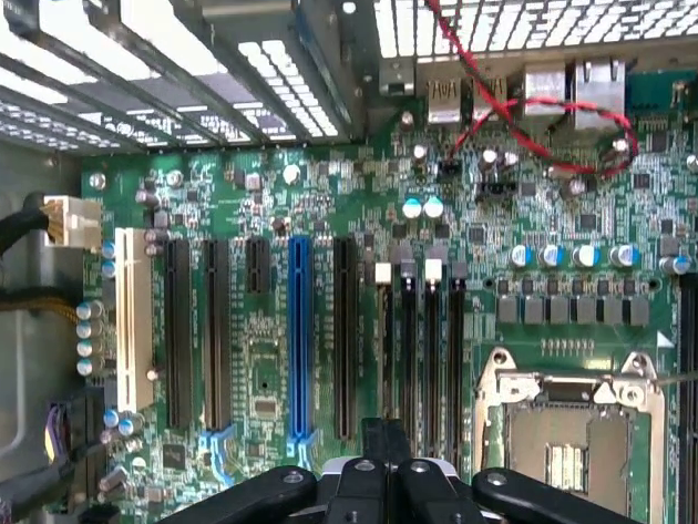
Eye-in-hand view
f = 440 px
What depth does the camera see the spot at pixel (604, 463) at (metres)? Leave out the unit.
0.18
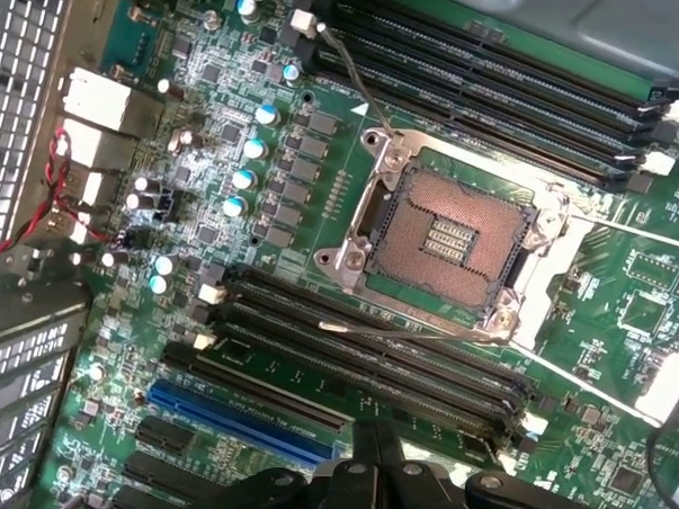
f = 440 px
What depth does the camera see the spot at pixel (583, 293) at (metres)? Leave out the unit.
0.20
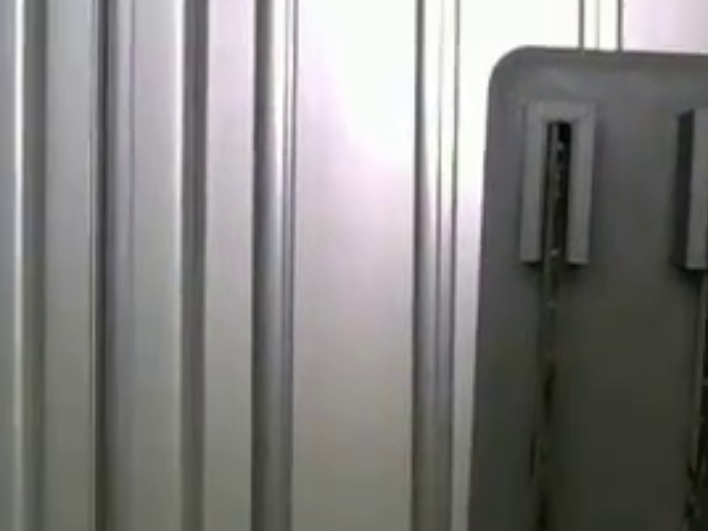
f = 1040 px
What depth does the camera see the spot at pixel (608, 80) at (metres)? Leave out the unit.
0.24
